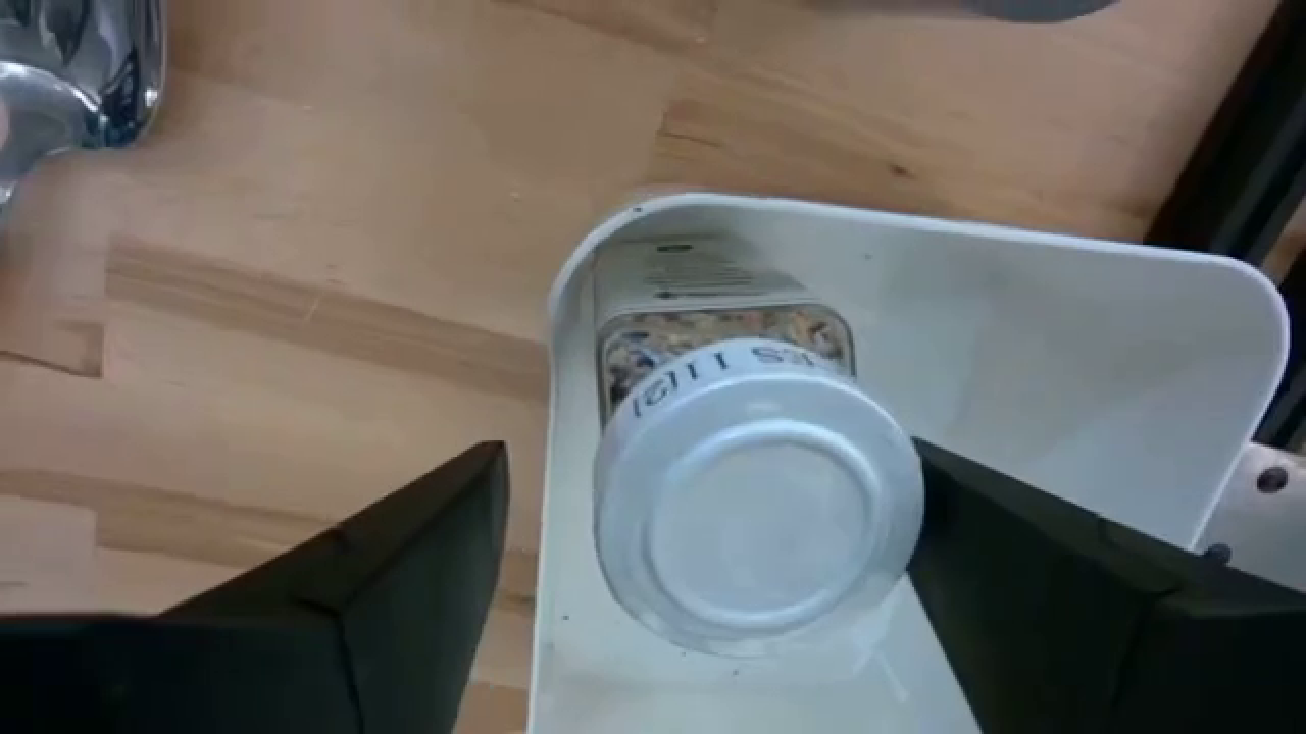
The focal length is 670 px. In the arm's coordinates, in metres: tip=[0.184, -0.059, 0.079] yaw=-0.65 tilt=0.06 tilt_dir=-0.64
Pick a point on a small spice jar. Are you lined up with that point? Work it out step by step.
Small spice jar: at (745, 480)
Spot straight below the gripper: (715, 477)
Gap right in the image ≈ 0.000 m
Gap up in the image ≈ 0.011 m
Image right, in the arm's axes = (cos(yaw), sin(yaw)) = (cos(-0.65), sin(-0.65)) = (0.796, -0.605)
Image up, in the arm's axes = (-sin(yaw), cos(yaw)) = (0.605, 0.796)
Move = gap right * image right + gap up * image up = 0.000 * (0.796, -0.605) + 0.011 * (0.605, 0.796) = (0.007, 0.009) m
Target = tip + move = (0.184, -0.059) + (0.007, 0.009) = (0.191, -0.050) m
Distance to move = sqrt(0.007^2 + 0.009^2) = 0.011 m
Lined up (within 0.02 m)? 0.011 < 0.02, so yes
